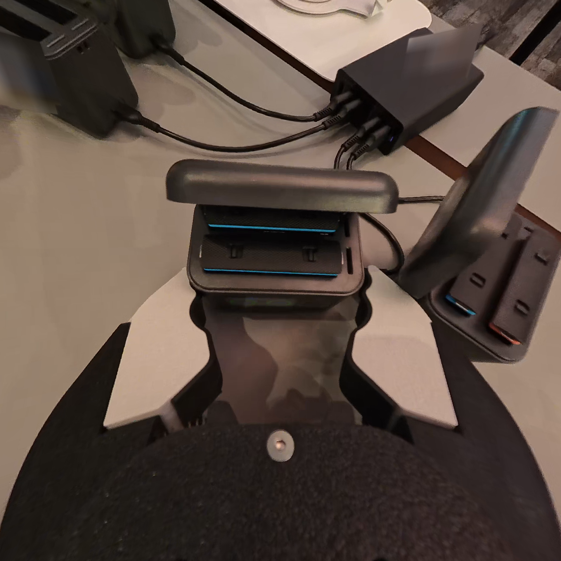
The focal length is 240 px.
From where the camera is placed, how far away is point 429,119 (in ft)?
0.60

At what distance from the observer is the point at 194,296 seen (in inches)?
3.89

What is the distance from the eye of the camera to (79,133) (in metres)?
0.17

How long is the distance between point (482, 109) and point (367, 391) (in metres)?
0.29

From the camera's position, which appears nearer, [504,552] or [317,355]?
[504,552]

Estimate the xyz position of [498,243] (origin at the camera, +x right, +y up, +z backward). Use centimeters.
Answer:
(9.8, 1.7, -10.6)

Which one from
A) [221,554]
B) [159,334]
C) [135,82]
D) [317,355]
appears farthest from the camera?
[135,82]

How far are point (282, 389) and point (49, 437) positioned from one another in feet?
0.32

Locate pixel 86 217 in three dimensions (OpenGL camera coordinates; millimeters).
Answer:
(-125, 40, -151)

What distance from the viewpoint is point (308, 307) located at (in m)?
0.13

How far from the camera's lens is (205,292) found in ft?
0.32

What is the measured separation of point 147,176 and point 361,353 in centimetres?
17.6

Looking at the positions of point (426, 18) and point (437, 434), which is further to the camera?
point (426, 18)

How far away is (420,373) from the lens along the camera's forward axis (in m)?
0.07

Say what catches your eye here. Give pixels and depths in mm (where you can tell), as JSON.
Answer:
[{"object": "black charger", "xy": [274, 285], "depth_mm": 97}, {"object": "black power hub", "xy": [410, 91]}]

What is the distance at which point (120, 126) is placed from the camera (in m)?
0.17

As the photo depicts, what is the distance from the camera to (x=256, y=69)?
0.667 feet

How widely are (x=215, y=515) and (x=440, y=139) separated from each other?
26.7 cm
